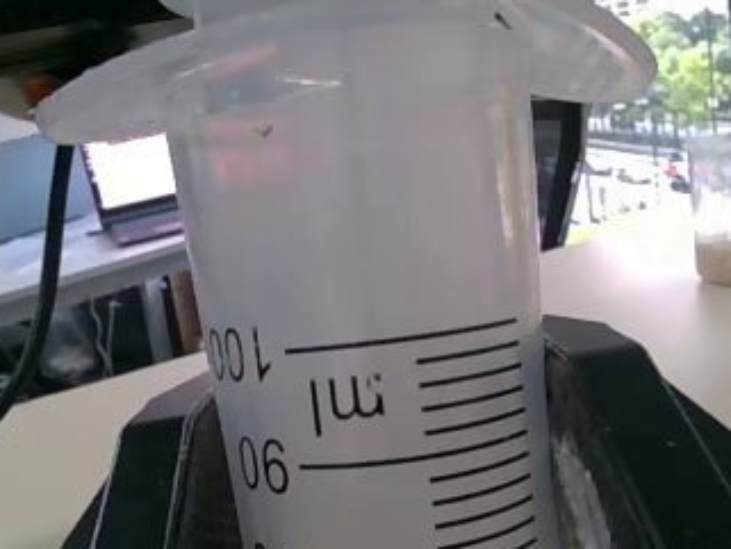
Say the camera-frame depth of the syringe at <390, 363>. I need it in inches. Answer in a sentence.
The estimated depth of the syringe at <390, 363> from the camera is 2.9in.
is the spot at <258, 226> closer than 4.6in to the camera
Yes
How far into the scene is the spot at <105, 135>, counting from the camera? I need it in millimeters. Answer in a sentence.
Relative to the camera, the spot at <105, 135> sits at a depth of 88mm.
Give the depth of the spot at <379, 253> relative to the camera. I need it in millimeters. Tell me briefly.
The spot at <379, 253> is at a depth of 74mm.
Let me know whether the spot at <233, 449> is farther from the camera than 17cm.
No
